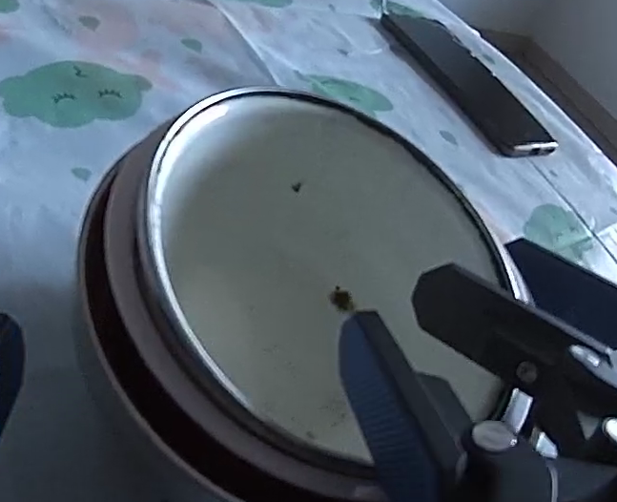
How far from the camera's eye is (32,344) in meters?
0.157

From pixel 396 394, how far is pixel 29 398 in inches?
4.15

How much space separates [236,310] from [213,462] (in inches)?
2.17

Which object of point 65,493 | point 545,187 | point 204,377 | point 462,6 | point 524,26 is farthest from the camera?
point 524,26

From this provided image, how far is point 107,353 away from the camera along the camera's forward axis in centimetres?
10.7

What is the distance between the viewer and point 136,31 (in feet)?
0.954

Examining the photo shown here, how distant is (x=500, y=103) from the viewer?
0.410 meters

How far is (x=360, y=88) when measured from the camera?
0.348 m

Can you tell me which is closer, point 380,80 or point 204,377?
point 204,377

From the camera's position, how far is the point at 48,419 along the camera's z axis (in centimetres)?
14.5

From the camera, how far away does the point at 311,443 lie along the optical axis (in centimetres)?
10.6

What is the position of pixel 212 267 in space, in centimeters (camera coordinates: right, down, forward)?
(-2.5, 0.4, 15.1)

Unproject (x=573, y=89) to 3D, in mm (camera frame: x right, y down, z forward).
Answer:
(1591, -864, 3075)

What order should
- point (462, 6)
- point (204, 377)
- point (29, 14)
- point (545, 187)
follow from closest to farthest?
point (204, 377) → point (29, 14) → point (545, 187) → point (462, 6)

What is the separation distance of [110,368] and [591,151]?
45.0cm

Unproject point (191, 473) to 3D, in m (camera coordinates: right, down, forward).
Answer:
(-0.020, 0.042, 0.101)

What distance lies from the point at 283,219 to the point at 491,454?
4.01 inches

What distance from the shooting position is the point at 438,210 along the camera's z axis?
0.576 feet

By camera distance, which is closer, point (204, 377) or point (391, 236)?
point (204, 377)

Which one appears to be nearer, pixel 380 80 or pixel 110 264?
pixel 110 264

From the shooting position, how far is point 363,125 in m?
0.173

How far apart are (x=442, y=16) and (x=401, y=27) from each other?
0.116 meters

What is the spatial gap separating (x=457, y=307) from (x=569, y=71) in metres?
3.469
